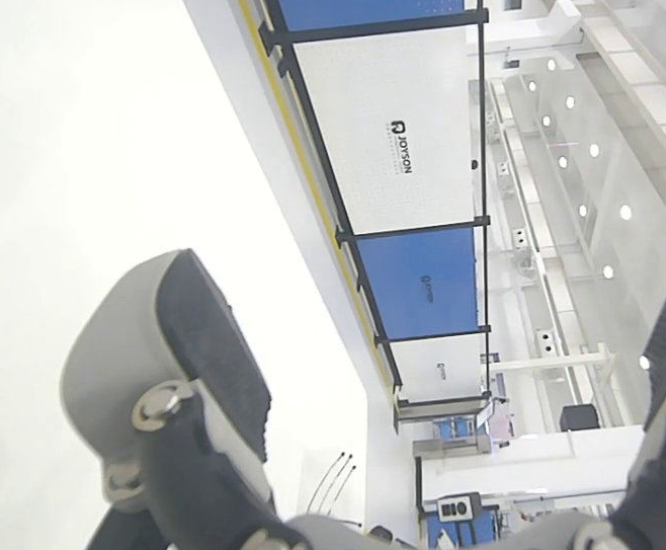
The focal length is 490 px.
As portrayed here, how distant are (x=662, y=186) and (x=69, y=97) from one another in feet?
17.847

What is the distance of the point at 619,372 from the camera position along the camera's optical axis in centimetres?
509.4

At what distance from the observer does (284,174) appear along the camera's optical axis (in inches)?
84.52

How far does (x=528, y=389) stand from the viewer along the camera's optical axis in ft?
17.802

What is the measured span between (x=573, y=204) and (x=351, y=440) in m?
6.617

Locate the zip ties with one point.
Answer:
(334, 477)

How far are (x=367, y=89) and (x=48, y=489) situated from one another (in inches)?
79.21

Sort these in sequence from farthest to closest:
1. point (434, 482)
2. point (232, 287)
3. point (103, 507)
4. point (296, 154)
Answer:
1. point (434, 482)
2. point (296, 154)
3. point (232, 287)
4. point (103, 507)

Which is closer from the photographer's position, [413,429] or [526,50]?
[413,429]

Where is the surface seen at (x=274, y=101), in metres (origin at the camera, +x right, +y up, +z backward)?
(-0.248, 0.779, -2.124)

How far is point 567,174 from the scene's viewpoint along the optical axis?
20.868 feet

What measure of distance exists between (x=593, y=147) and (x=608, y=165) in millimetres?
508

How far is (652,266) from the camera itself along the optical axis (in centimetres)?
442.3

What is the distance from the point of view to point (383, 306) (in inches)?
123.57

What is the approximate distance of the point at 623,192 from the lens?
15.868 ft

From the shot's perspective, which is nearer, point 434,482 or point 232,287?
point 232,287

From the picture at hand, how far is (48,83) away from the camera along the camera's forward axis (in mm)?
296

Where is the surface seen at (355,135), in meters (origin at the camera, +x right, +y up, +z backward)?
(0.116, 0.677, -2.210)
